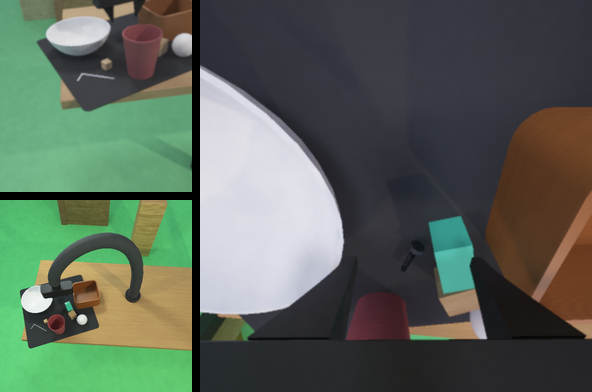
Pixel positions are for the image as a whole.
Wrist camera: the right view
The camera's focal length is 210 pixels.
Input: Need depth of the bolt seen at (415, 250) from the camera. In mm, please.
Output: about 189 mm
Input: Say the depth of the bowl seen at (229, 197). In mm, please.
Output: about 173 mm
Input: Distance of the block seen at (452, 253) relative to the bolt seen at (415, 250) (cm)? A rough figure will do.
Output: about 4 cm
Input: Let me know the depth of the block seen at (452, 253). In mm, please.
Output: about 159 mm
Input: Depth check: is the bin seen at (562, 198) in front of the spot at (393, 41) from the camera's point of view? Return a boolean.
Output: true
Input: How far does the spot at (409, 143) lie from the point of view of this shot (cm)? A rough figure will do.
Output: about 15 cm
